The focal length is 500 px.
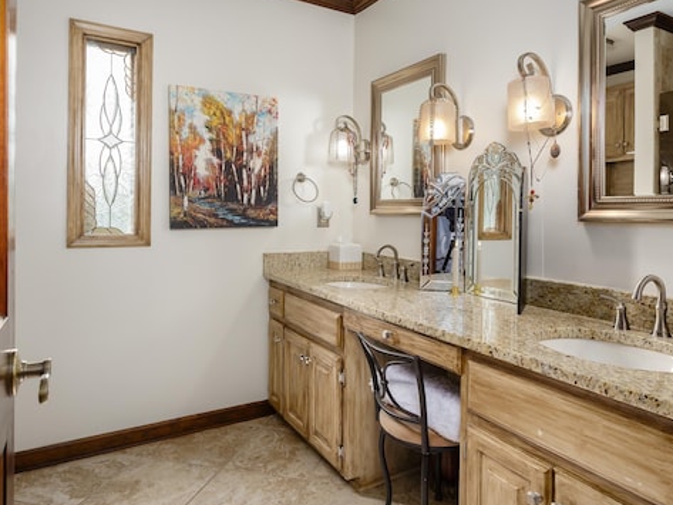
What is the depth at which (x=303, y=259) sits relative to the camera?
3.22 meters

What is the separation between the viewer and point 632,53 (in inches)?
65.9

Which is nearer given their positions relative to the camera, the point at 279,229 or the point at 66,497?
the point at 66,497

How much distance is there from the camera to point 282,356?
116 inches

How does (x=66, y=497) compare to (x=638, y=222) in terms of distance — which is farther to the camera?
(x=66, y=497)

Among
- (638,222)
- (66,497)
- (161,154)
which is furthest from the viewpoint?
(161,154)

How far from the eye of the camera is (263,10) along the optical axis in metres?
3.02

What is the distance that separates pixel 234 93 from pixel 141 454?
207 centimetres

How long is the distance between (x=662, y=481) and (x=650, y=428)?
11 centimetres

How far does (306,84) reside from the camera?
3.19 meters

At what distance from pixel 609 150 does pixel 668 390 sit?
0.99 m

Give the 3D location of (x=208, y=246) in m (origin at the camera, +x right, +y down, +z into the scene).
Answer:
(-0.75, -0.04, 2.95)

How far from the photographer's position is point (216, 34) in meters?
2.90

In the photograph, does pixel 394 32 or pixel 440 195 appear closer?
pixel 440 195

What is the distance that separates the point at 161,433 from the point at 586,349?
7.50 feet

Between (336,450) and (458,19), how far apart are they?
2197mm

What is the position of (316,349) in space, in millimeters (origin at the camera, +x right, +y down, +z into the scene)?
(-97, 480, 2518)

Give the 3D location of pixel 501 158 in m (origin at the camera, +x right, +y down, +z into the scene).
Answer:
(0.74, -0.42, 2.17)

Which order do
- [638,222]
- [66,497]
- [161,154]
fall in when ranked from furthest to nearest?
[161,154], [66,497], [638,222]

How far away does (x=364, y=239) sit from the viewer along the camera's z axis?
128 inches

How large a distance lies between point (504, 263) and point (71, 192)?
215 centimetres

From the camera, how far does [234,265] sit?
3.03 metres

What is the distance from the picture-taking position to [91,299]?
2.69 metres
